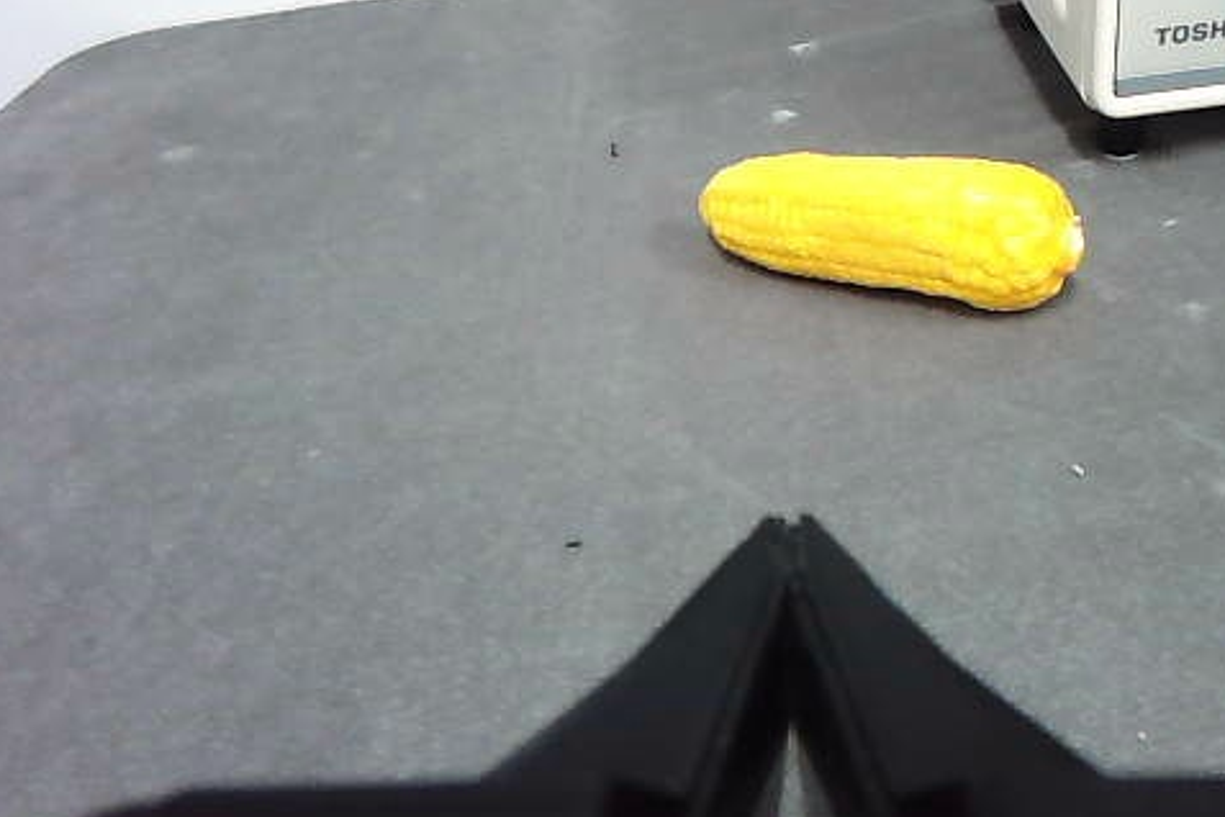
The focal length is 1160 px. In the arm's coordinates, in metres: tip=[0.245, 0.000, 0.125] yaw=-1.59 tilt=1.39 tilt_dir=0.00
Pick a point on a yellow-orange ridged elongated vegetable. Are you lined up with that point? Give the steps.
Yellow-orange ridged elongated vegetable: at (894, 229)
Going straight down, the gripper lands: below the picture
Offset right in the picture: about 0.025 m
Offset up in the picture: about 0.239 m
Picture right, in the arm's axes = (cos(yaw), sin(yaw)) = (cos(-1.59), sin(-1.59)) = (-0.019, -1.000)
Picture up, in the arm's axes = (-sin(yaw), cos(yaw)) = (1.000, -0.019)
Move = offset right * picture right + offset up * picture up = 0.025 * (-0.019, -1.000) + 0.239 * (1.000, -0.019) = (0.239, -0.030) m
Goal = tip + move = (0.245, 0.000) + (0.239, -0.030) = (0.484, -0.030) m
Distance to move = sqrt(0.239^2 + (-0.030)^2) = 0.241 m
Lined up (within 0.02 m)? 0.241 >= 0.02, so no
